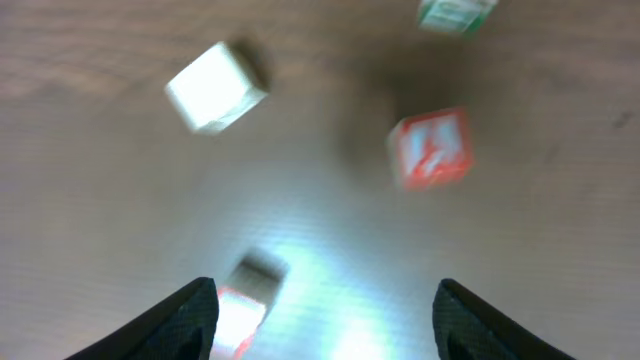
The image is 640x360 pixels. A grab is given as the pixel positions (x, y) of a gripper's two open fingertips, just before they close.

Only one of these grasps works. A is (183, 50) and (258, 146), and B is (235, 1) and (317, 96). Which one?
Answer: A

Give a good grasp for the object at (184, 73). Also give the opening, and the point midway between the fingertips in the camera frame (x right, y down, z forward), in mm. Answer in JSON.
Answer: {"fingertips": [[203, 133], [257, 53]], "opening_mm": 56, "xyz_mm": [-54, -49, 187]}

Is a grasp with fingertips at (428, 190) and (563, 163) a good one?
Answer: No

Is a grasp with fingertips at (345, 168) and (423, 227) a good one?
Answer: No

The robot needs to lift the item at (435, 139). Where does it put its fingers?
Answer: [[378, 156], [474, 138]]

